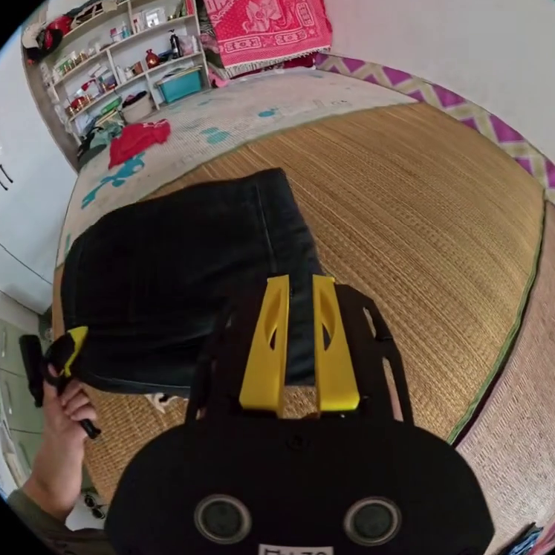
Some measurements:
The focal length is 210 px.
- What's the camera's distance to the surface at (446,418)?
- 0.364 m
- Using depth, how far is the surface at (419,122) from the surface at (472,312)?
- 1.425 m
- From the camera, how far is the surface at (350,200)?
- 0.732 m
- Which is more close to camera, the surface at (419,122) or the surface at (410,186)?
- The surface at (410,186)
